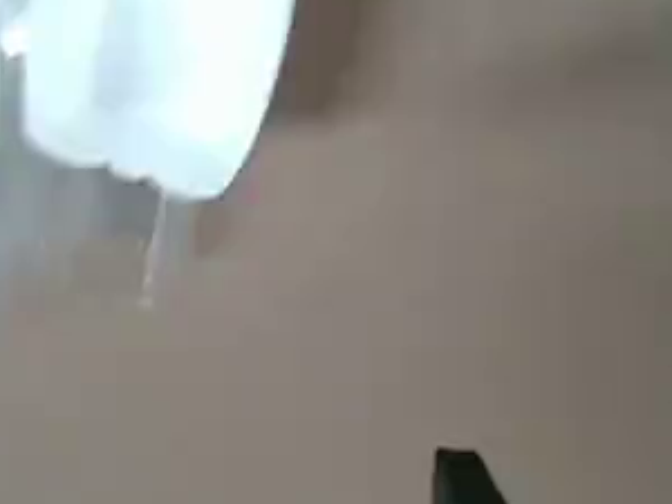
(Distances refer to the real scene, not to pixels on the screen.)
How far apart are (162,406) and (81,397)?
56mm

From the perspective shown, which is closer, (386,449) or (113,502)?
(386,449)

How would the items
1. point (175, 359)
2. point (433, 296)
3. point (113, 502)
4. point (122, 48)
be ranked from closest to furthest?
point (122, 48), point (433, 296), point (175, 359), point (113, 502)

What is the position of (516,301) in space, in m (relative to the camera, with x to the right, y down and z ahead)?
(0.098, 0.026, 0.501)

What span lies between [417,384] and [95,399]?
0.209 m

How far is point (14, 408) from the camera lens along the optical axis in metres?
0.577

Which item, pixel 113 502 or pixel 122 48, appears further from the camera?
pixel 113 502

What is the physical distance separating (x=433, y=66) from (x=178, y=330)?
0.731 ft

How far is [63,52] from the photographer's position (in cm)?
38.3

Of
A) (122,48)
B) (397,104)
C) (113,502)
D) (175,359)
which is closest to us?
(122,48)

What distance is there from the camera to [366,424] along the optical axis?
1.780 feet

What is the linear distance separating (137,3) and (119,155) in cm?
7.5

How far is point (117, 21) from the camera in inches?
14.67

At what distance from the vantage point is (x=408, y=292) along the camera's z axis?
508 millimetres

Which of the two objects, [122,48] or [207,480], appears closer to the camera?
[122,48]

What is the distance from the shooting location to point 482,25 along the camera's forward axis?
17.69 inches

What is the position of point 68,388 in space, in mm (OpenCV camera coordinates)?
(-177, 90, 565)

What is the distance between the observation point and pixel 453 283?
502 mm

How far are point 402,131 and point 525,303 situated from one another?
11.9 centimetres

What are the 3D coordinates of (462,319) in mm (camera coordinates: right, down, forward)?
(70, 37, 509)

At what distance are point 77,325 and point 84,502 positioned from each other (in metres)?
0.135

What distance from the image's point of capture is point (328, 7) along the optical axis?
17.91 inches

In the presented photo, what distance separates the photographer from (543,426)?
20.73 inches
